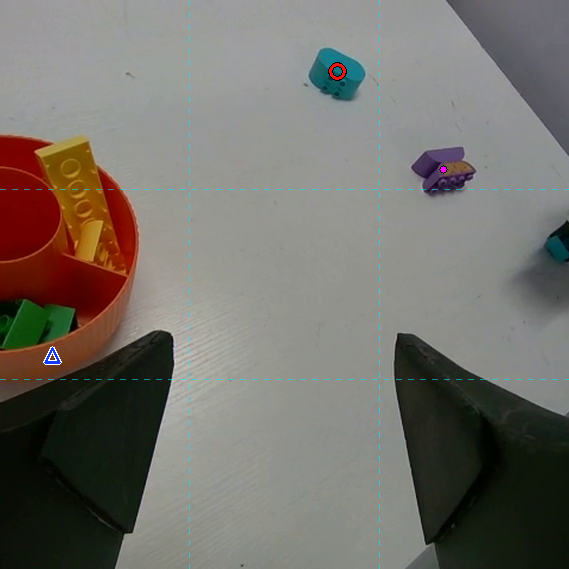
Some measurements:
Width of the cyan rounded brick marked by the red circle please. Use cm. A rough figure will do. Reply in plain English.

It measures about 6cm.

